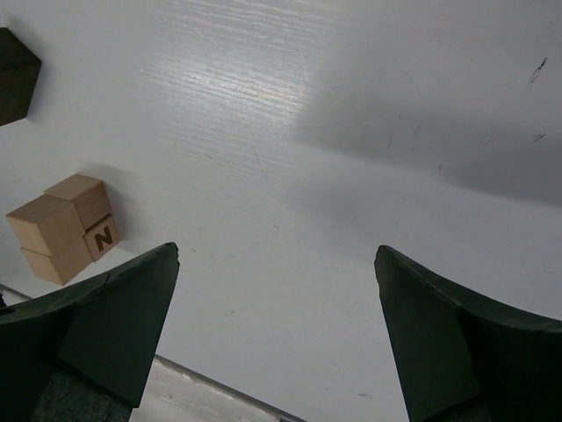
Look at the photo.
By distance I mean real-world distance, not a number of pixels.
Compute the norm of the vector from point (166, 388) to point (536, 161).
463mm or so.
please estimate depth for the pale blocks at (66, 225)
Estimated at 246mm.
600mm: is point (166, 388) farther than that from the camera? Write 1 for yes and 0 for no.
0
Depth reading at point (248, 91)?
About 188mm.
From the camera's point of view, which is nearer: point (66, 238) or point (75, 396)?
point (75, 396)
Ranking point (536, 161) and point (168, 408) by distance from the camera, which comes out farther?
Point (168, 408) lies farther out.
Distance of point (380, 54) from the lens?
Estimated at 156mm.
